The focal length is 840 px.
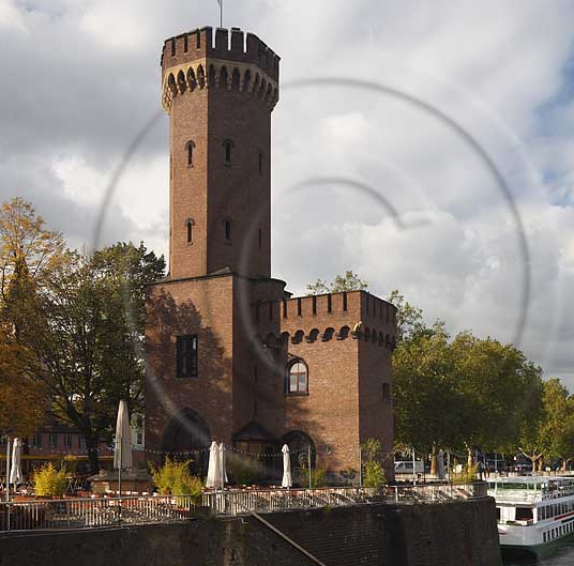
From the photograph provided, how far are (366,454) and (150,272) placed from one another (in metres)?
24.6

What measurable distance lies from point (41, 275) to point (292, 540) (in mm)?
25800

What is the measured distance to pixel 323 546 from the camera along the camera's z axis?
3061 cm

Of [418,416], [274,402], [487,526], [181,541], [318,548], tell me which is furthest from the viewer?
[418,416]

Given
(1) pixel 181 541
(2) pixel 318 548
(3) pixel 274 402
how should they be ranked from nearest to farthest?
1. (1) pixel 181 541
2. (2) pixel 318 548
3. (3) pixel 274 402

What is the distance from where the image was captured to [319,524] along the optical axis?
30.7 m

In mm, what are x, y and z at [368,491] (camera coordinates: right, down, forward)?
(3377, 8589, 34151)

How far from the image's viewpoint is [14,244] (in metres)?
47.8

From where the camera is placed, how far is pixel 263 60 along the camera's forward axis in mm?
55979

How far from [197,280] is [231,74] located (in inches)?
538

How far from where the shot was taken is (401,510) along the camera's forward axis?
1370 inches

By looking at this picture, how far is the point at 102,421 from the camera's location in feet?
187

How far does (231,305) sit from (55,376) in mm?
12747

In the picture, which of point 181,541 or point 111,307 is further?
point 111,307

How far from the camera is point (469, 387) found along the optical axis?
237ft

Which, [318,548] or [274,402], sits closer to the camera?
[318,548]

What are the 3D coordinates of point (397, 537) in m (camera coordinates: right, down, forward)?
(4.57, 10.49, 34.11)

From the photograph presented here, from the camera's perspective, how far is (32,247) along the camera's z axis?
48274 mm

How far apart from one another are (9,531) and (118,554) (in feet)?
10.7

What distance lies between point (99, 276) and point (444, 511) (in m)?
29.5

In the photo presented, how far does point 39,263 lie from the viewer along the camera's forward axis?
48.5 meters

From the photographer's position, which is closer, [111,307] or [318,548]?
[318,548]

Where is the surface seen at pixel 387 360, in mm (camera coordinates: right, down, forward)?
(6355, 4894, 52627)
